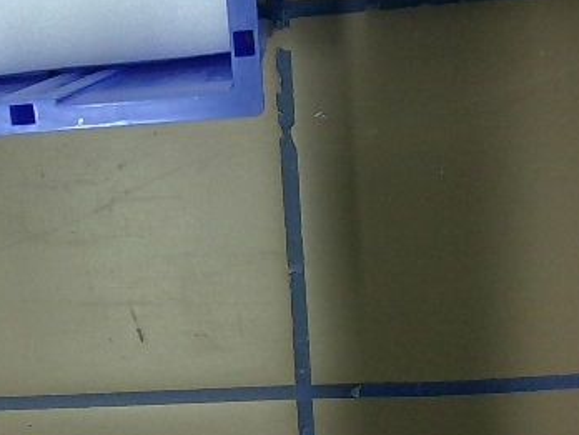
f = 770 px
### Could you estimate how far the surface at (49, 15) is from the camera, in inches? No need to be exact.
15 inches

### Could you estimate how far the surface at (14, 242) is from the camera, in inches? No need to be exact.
17 inches

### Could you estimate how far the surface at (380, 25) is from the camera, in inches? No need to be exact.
16 inches

